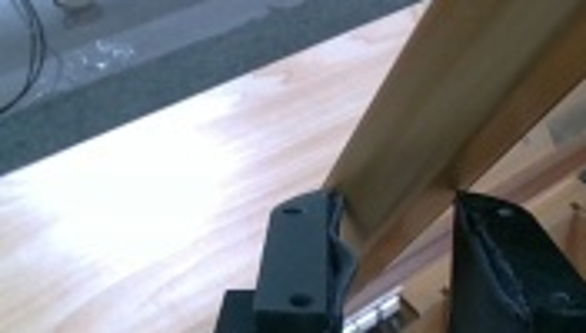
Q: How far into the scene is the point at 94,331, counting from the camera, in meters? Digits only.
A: 0.346
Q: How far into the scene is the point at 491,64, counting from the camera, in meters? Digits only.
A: 0.073
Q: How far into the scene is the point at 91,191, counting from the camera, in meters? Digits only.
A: 0.424
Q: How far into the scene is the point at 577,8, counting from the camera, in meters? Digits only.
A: 0.064
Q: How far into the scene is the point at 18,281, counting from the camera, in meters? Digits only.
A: 0.375
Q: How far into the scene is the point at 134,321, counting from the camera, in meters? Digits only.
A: 0.348
